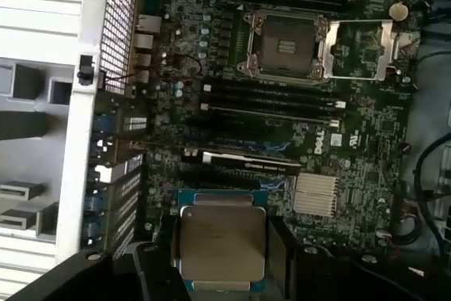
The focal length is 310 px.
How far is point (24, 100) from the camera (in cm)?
37.9
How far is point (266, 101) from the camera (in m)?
0.349
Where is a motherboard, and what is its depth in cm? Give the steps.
Position in the image: (279, 87)
Opposite edges: (144, 95), (409, 109)
Size in the image = √((409 − 144)² + (109 − 95)²) = 265 px
True size ≈ 29.7 cm
Distance = focal length × true size ÷ size in the image = 310 × 29.7 ÷ 265 = 34.7 cm
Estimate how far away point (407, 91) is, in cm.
34.5
